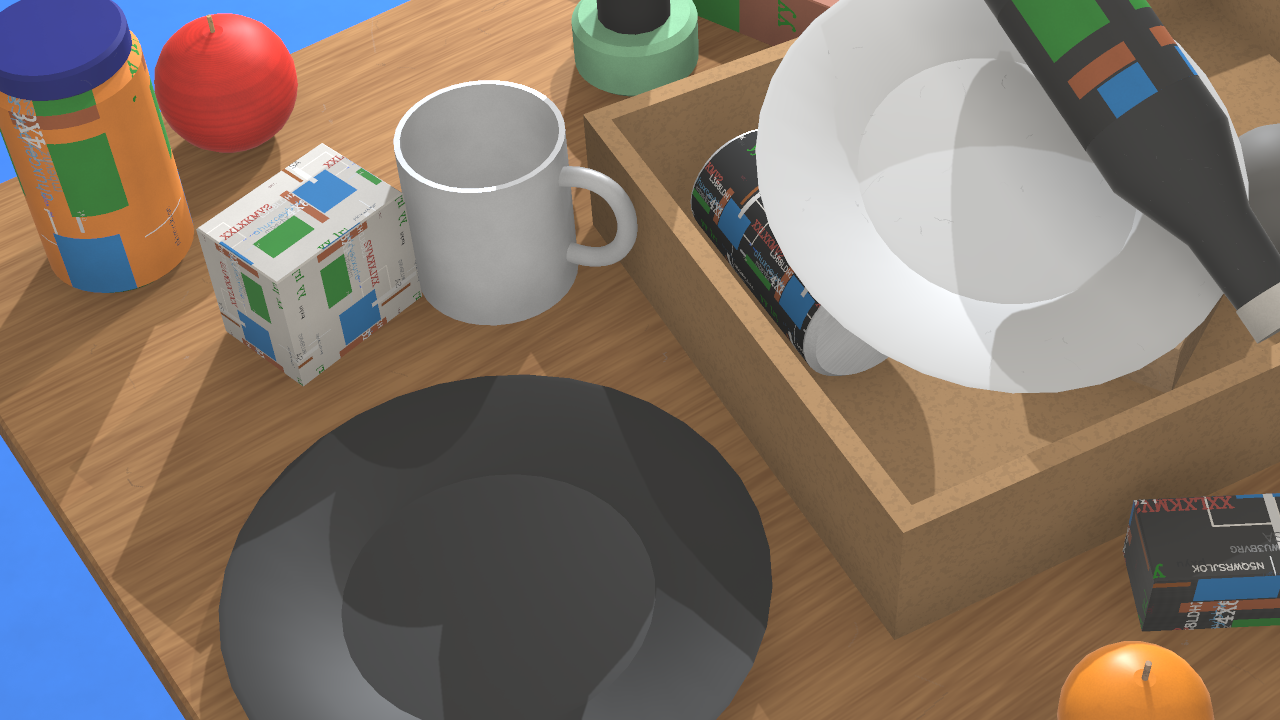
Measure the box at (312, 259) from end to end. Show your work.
Real size: about 9.1 cm
Endpoints: (258, 186), (369, 335)
Apparent size = sqrt((369 - 258)^2 + (335 - 186)^2) = 186 px
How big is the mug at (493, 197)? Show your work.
Real size: about 12.1 cm
Endpoints: (425, 97), (561, 298)
Apparent size = sqrt((561 - 425)^2 + (298 - 97)^2) = 243 px
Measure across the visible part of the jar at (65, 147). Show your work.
Real size: about 7.4 cm
Endpoints: (13, 163), (162, 119)
Apparent size = sqrt((162 - 13)^2 + (163 - 119)^2) = 155 px
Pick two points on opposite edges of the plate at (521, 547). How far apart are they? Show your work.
Real size: about 23.8 cm
Endpoints: (234, 547), (768, 547)
Apparent size = 768 - 234 = 534 px
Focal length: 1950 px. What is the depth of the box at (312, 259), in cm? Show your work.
Distance from the camera = focal length * real size / apparent size = 1950 * 9.1 / 186 = 95.4 cm
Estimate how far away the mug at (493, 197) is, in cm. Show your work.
Distance from the camera = focal length * real size / apparent size = 1950 * 12.1 / 243 = 97.1 cm
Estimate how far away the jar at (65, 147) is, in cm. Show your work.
Distance from the camera = focal length * real size / apparent size = 1950 * 7.4 / 155 = 93.1 cm
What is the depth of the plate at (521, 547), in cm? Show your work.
Distance from the camera = focal length * real size / apparent size = 1950 * 23.8 / 534 = 86.9 cm
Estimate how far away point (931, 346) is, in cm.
87.1
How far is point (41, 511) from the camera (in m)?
1.900
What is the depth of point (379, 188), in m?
0.946
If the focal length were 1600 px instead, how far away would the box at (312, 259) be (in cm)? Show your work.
Distance from the camera = focal length * real size / apparent size = 1600 * 9.1 / 186 = 78.3 cm
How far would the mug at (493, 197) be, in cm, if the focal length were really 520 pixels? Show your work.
Distance from the camera = focal length * real size / apparent size = 520 * 12.1 / 243 = 25.9 cm
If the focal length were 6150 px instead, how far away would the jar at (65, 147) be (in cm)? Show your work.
Distance from the camera = focal length * real size / apparent size = 6150 * 7.4 / 155 = 293.6 cm
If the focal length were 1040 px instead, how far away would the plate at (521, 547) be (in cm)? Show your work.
Distance from the camera = focal length * real size / apparent size = 1040 * 23.8 / 534 = 46.4 cm
